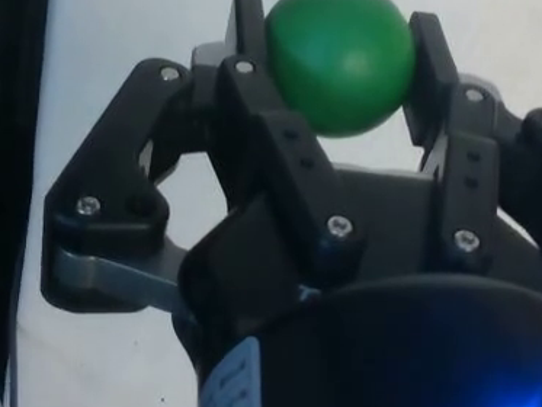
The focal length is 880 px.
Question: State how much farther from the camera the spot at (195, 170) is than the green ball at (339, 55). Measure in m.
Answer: 0.341m

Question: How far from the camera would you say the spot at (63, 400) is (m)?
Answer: 0.691m

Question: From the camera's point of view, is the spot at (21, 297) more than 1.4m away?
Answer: No

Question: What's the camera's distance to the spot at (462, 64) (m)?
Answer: 0.491m

